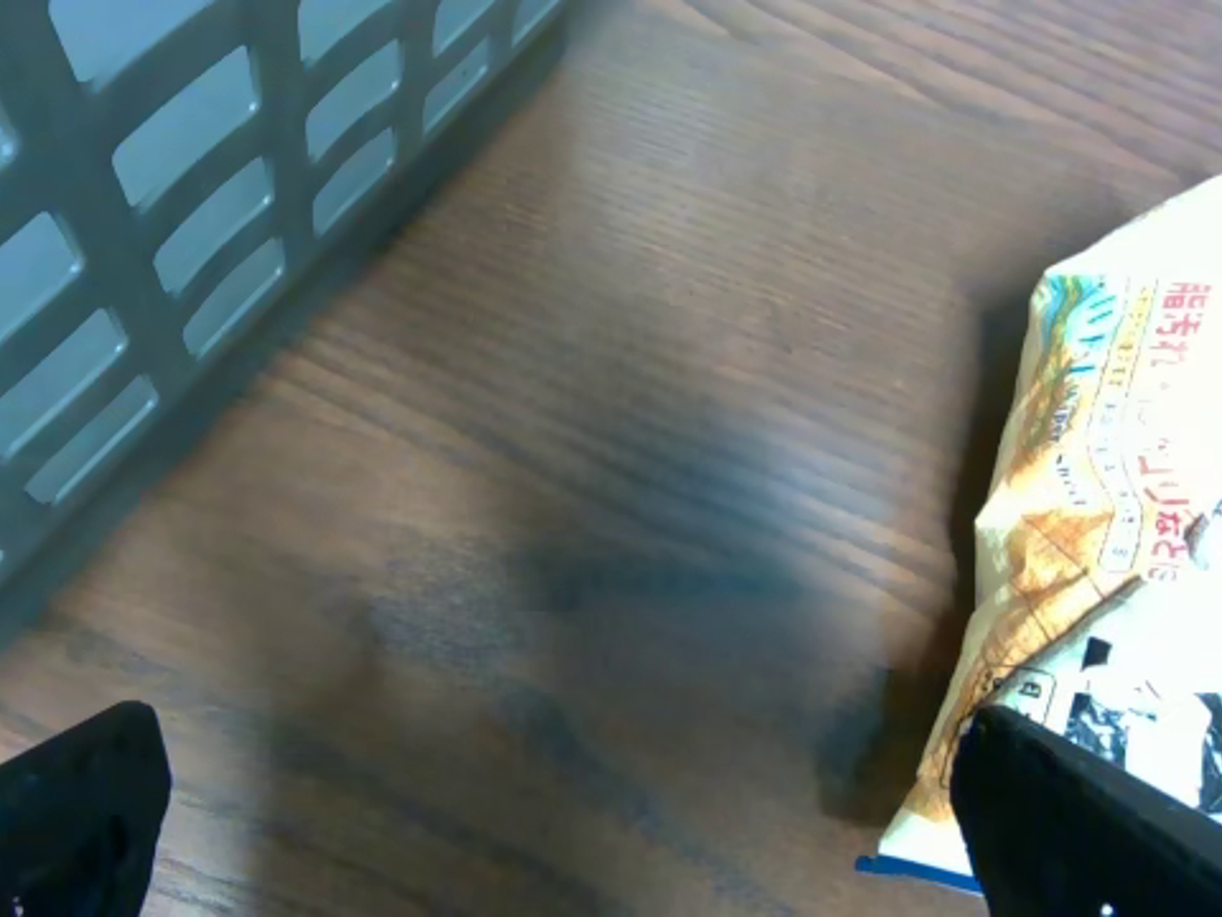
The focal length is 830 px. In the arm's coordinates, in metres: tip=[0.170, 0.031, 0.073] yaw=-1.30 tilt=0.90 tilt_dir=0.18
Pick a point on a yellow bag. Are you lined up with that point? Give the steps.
Yellow bag: pixel (1185, 533)
Where the gripper would land, going straight down: (498, 790)
Gap right in the image ≈ 0.128 m
Gap up in the image ≈ 0.045 m
Image right, in the arm's axes = (cos(yaw), sin(yaw)) = (cos(-1.30), sin(-1.30)) = (0.267, -0.964)
Image up, in the arm's axes = (-sin(yaw), cos(yaw)) = (0.964, 0.267)
Move = gap right * image right + gap up * image up = 0.128 * (0.267, -0.964) + 0.045 * (0.964, 0.267) = (0.078, -0.111) m
Target = tip + move = (0.170, 0.031) + (0.078, -0.111) = (0.248, -0.080) m
Length of the move = sqrt(0.078^2 + (-0.111)^2) = 0.136 m
Lined up (within 0.02 m)? 0.136 >= 0.02, so no
